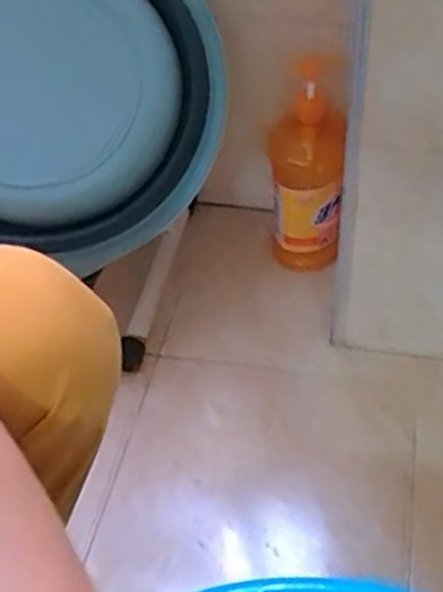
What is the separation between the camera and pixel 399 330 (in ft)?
2.646

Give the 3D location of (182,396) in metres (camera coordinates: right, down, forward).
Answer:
(-0.043, 0.113, 0.813)

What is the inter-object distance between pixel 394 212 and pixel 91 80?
0.330 metres

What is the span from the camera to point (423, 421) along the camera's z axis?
0.752 m

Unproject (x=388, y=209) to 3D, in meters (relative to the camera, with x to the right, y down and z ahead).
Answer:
(0.169, -0.087, 0.702)

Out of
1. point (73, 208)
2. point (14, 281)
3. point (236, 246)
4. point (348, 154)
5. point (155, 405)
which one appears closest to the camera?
point (14, 281)

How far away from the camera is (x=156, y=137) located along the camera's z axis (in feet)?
2.328

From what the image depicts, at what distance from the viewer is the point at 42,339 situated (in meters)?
0.350

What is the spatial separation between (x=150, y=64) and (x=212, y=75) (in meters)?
0.067

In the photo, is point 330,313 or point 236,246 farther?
point 236,246

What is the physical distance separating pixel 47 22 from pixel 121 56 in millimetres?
83

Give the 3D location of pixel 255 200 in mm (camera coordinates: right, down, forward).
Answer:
(47, -134, 973)

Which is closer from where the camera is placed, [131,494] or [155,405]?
[131,494]

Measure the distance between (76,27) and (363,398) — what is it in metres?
0.490

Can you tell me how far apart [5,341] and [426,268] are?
51.6cm

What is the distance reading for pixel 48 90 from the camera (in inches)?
27.68

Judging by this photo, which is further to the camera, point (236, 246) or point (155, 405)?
point (236, 246)

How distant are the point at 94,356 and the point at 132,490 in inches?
16.24

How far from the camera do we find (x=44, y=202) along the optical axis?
720mm

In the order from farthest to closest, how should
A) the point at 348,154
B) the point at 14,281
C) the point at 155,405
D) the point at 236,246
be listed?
the point at 236,246, the point at 155,405, the point at 348,154, the point at 14,281

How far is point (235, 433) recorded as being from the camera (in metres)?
0.777

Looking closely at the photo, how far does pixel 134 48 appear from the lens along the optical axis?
0.686 meters

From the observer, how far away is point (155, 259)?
92.6 centimetres
